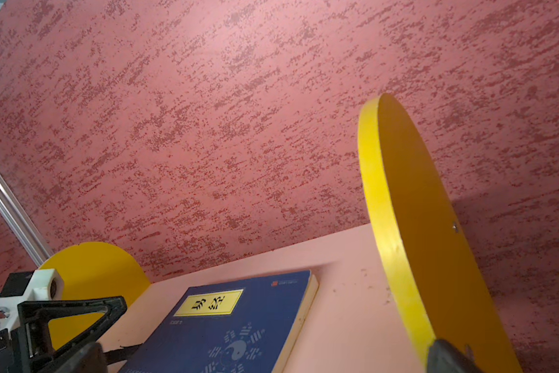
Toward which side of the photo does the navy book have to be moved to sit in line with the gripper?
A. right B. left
A
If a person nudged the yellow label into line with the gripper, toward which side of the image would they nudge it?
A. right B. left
A
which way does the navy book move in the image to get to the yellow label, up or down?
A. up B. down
A
